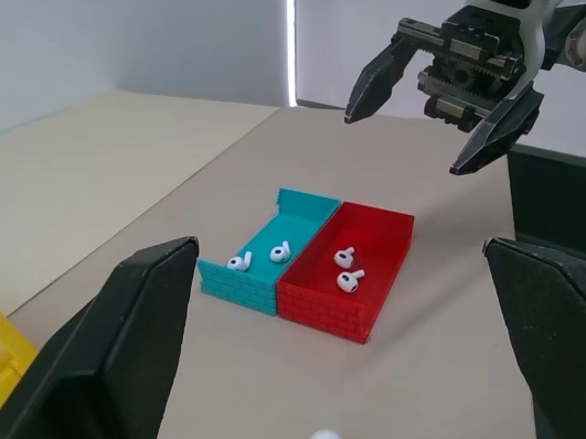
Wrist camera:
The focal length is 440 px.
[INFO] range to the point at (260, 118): 76 centimeters
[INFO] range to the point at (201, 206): 49 centimeters
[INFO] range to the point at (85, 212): 48 centimeters
